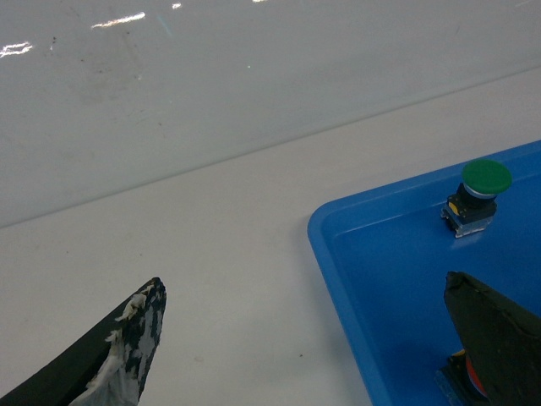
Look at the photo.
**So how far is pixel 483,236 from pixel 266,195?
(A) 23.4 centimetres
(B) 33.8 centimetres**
A

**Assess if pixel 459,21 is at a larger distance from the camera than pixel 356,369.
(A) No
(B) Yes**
B

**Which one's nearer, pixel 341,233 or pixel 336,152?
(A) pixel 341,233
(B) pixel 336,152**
A

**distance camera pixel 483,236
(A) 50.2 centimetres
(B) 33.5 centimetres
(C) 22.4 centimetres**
B

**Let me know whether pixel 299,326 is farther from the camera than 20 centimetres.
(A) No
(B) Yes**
B

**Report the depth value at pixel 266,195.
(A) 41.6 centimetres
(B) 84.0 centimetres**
A

